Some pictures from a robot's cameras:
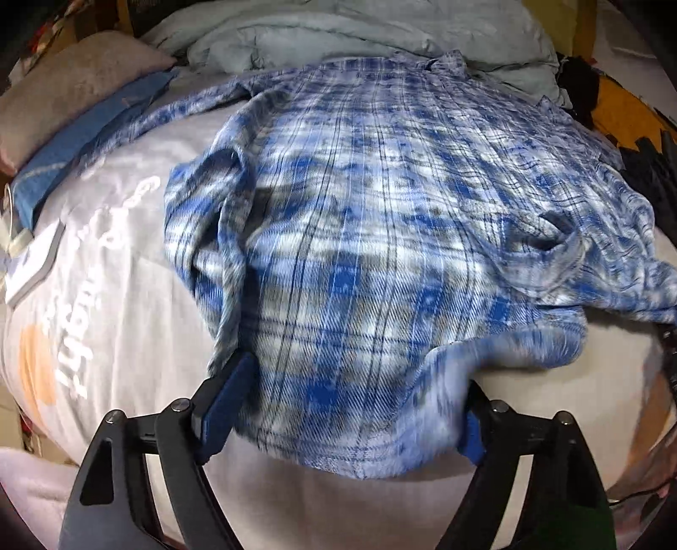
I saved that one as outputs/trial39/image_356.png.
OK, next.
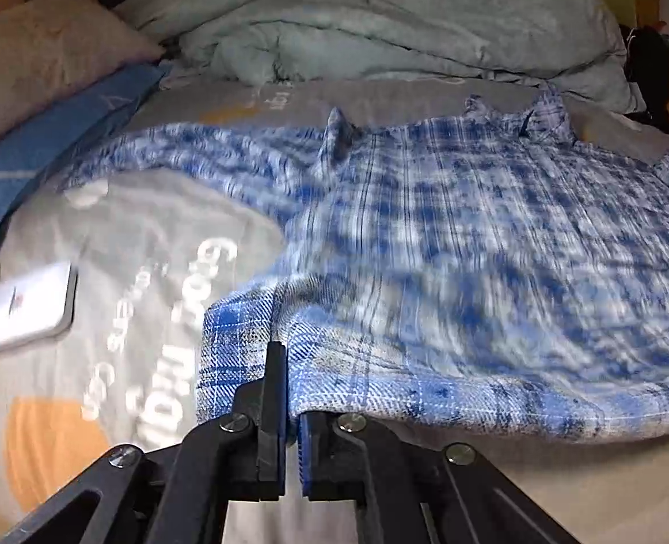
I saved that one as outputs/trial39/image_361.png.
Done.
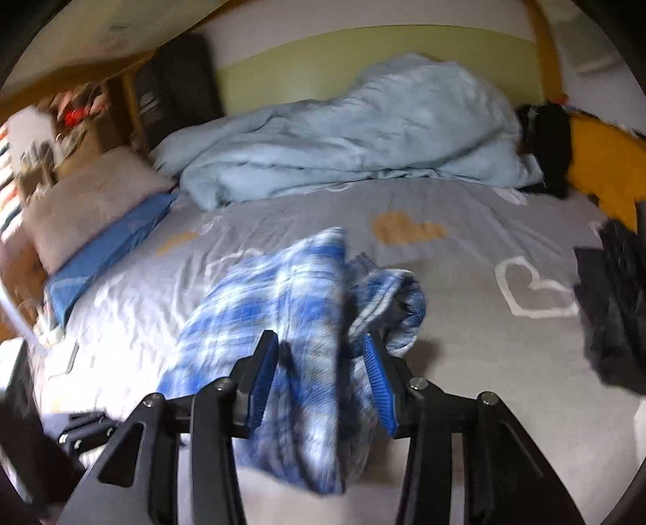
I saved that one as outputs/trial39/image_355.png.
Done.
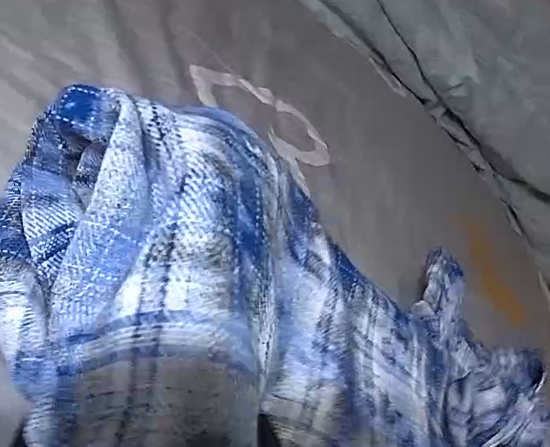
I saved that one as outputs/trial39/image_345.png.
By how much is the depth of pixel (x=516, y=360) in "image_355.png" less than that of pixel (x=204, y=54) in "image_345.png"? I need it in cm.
13.4
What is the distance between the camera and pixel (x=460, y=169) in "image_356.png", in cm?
17.4
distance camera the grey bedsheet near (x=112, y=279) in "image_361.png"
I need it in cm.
26.4
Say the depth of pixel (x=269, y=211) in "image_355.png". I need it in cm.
59.3
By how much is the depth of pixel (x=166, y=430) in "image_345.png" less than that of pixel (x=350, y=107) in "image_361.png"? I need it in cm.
47.1
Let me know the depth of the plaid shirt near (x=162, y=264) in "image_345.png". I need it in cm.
9.1
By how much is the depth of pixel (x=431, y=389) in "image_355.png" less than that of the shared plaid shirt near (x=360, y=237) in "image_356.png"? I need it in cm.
4.9
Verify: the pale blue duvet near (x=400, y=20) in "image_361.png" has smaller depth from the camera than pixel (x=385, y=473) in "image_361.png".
No
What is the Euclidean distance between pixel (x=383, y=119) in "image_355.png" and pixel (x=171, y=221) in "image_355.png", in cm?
75.4
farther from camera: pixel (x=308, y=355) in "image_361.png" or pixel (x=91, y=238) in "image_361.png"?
pixel (x=91, y=238) in "image_361.png"
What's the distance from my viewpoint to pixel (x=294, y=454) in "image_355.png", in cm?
8.2
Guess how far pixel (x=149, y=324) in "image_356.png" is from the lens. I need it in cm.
11.6
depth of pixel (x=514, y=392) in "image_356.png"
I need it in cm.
9.4
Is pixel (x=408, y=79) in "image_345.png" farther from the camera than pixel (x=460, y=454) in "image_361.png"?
Yes
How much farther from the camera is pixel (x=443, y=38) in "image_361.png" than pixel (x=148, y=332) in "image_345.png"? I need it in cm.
50.0
